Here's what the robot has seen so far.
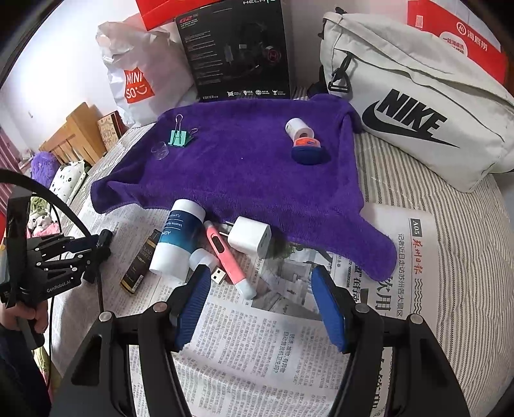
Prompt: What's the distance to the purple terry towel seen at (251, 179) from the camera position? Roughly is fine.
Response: 227 millimetres

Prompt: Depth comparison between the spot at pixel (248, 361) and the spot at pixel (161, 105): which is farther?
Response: the spot at pixel (161, 105)

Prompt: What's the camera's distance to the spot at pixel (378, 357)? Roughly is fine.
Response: 44 millimetres

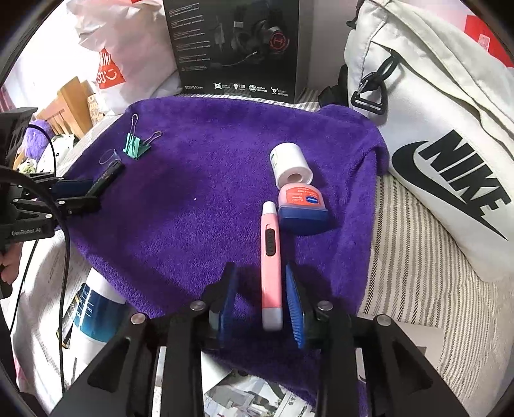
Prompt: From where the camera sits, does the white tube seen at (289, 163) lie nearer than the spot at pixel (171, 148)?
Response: yes

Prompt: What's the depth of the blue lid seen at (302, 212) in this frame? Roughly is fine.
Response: 129 millimetres

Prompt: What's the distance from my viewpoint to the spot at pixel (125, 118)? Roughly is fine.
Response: 217 millimetres

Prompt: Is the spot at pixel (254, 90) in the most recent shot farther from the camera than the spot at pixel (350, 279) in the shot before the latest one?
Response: yes

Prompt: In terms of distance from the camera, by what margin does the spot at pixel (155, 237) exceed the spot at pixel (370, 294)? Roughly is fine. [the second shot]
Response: 25 millimetres

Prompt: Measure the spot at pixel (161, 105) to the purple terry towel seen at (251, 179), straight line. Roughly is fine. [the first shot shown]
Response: 325 millimetres

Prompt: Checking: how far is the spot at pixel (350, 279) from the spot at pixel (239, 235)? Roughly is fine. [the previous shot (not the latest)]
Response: 103 millimetres

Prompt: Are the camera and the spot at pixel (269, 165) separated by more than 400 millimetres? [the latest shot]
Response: no

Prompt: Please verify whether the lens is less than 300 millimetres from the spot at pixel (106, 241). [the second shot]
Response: yes

